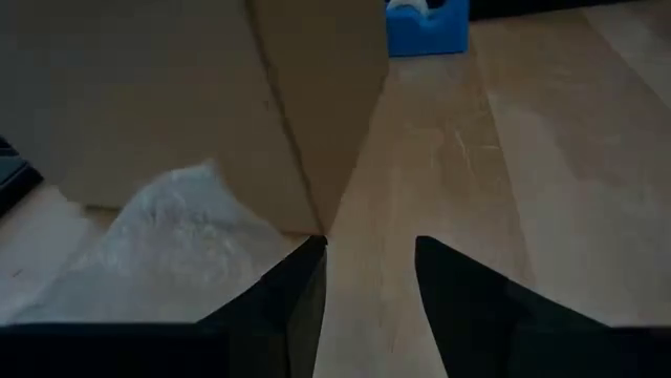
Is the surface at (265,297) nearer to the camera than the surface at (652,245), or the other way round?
The closer one is the surface at (265,297).
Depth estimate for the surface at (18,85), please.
That's 20.9 centimetres.
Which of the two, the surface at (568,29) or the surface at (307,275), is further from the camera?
the surface at (568,29)
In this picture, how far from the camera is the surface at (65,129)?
Roughly 23.1 centimetres.
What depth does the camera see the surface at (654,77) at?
Approximately 30.3 centimetres.
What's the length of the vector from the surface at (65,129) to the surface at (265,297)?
It comes to 24.8 centimetres.
